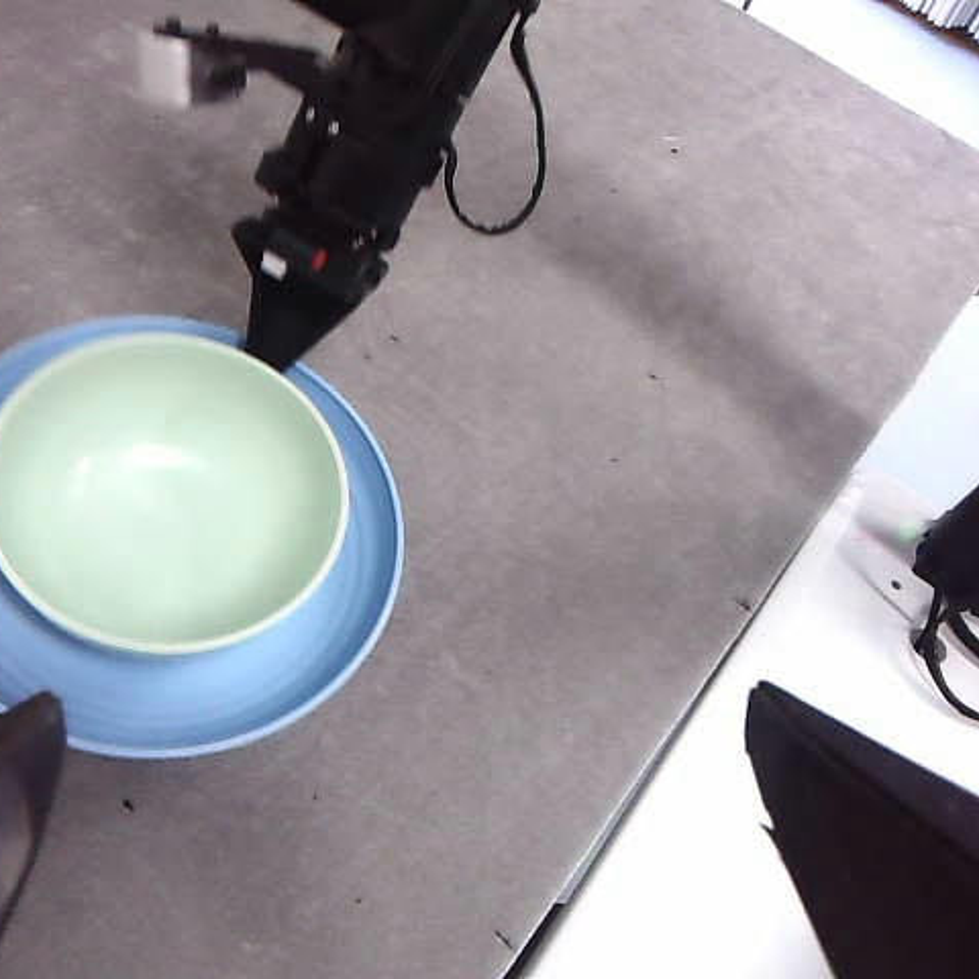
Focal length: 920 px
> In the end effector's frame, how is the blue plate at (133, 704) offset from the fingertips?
11.3 cm to the left, 14.2 cm down and 21.7 cm forward
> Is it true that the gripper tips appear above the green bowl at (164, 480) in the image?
no
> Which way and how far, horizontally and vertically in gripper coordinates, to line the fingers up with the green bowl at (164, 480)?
11.5 cm to the left and 7.6 cm down
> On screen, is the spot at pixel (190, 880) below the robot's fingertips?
yes
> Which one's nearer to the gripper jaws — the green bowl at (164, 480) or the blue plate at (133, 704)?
the blue plate
